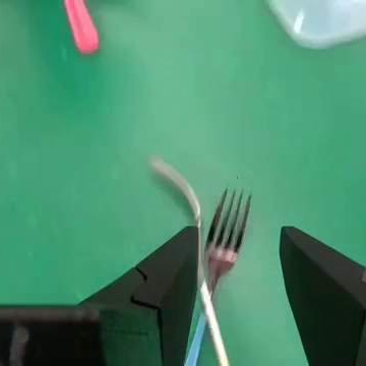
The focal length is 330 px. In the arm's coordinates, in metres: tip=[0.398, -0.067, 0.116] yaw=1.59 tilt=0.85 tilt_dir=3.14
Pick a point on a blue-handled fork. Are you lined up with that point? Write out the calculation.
Blue-handled fork: pixel (224, 236)
Where the gripper would land if it went straight down: (222, 296)
Error right in the picture ≈ 0.003 m
Error up in the picture ≈ 0.039 m
Picture right, in the arm's axes = (cos(yaw), sin(yaw)) = (cos(1.59), sin(1.59)) = (-0.019, 1.000)
Picture up, in the arm's axes = (-sin(yaw), cos(yaw)) = (-1.000, -0.019)
Move = error right · picture right + error up · picture up = 0.003 · (-0.019, 1.000) + 0.039 · (-1.000, -0.019) = (-0.039, 0.002) m
Goal = tip + move = (0.398, -0.067) + (-0.039, 0.002) = (0.359, -0.065) m
Distance to move = √((-0.039)² + 0.002²) = 0.039 m
Lined up (within 0.02 m)? 0.039 ≥ 0.02, so no
